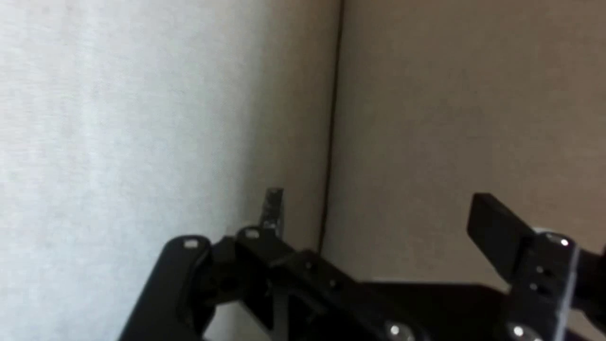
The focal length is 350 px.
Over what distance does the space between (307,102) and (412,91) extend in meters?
0.131

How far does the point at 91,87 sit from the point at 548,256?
353 millimetres

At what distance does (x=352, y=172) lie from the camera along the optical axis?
0.438 metres

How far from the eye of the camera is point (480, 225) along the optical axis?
0.150 metres

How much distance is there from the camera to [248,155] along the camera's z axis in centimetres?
40.4

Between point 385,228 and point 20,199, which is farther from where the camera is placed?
point 385,228

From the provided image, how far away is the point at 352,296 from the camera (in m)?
0.081

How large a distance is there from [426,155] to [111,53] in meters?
0.319

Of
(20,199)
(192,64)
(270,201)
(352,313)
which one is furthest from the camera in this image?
(192,64)

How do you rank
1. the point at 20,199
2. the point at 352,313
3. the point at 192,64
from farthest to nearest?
the point at 192,64 → the point at 20,199 → the point at 352,313

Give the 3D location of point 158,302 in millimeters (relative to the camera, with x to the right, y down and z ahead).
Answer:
(-36, 32, 84)

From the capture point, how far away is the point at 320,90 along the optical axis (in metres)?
0.450

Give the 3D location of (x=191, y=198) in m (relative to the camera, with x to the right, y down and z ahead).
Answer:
(-0.122, 0.029, 0.371)

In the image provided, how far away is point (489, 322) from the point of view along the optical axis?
8.2 cm

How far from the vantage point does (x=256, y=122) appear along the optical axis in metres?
0.407

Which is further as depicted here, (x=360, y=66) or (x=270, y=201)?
(x=360, y=66)

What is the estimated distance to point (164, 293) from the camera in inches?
3.43

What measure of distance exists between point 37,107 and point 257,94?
0.678 ft

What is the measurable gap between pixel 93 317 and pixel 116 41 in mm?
259

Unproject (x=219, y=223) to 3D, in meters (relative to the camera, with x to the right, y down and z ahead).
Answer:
(-0.097, 0.058, 0.391)

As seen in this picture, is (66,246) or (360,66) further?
(360,66)

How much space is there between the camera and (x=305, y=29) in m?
0.430

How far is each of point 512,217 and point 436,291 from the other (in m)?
0.059
